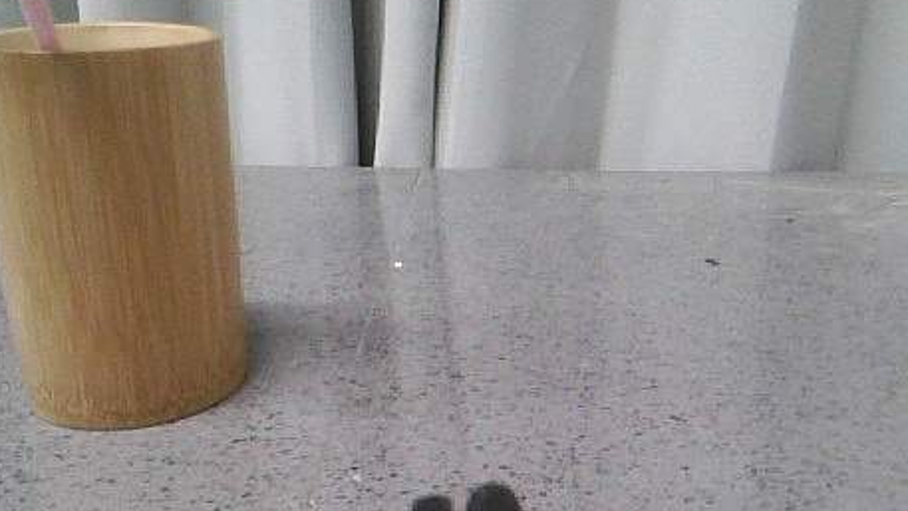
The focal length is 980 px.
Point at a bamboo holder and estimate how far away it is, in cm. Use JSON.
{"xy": [102, 132], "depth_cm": 30.1}
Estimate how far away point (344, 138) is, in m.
0.688
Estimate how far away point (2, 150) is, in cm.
30.3
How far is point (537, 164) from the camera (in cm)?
70.6
